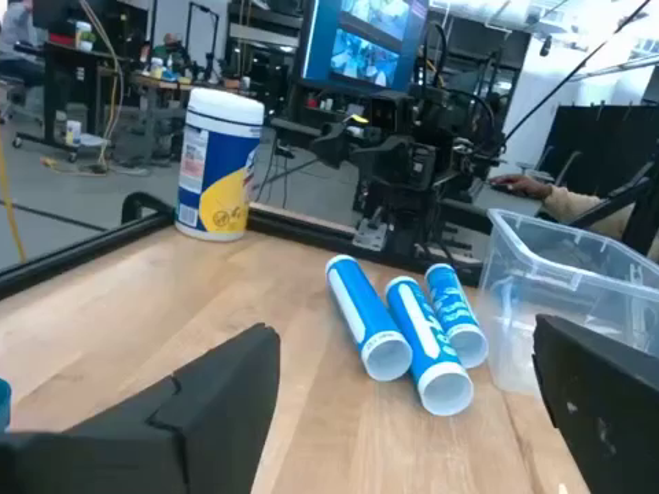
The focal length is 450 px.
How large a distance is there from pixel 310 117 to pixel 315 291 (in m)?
0.848

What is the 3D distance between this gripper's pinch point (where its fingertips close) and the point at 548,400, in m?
0.036

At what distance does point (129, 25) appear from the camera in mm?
4171

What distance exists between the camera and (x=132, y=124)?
4413mm

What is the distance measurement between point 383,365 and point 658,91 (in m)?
5.589

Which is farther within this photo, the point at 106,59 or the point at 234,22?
the point at 234,22

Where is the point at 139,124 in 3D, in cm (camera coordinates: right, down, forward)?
(-183.6, -119.4, 445.7)

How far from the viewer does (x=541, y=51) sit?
4940mm

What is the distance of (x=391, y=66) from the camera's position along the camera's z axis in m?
1.572

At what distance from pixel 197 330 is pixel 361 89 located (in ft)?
3.940

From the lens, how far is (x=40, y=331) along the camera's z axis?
0.395 m

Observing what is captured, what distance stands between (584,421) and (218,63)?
548.3 cm

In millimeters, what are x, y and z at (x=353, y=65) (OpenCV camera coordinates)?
(77, -563, 1377)

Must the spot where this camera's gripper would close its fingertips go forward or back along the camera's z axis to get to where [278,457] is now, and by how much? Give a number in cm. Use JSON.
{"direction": "forward", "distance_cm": 20.4}

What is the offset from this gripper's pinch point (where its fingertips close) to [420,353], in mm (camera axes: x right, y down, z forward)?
(67, 78, 298)

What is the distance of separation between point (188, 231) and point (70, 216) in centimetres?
262.0

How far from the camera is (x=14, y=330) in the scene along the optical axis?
39.0 cm

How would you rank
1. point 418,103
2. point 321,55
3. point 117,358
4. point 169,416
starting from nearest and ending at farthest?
point 169,416 < point 117,358 < point 418,103 < point 321,55

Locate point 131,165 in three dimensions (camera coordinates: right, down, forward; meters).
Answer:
(-1.853, -0.767, 4.315)

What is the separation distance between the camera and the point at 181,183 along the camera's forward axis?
2.187 feet

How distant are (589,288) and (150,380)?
392 millimetres

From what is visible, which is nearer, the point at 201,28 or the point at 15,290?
the point at 15,290

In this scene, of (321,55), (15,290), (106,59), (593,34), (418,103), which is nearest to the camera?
(15,290)

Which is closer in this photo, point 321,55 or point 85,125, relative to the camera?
point 321,55

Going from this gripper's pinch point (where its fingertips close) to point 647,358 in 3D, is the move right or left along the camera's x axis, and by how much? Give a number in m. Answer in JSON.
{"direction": "right", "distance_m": 0.037}

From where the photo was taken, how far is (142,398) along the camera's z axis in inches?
2.71

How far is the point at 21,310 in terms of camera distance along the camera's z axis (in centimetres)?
41.8
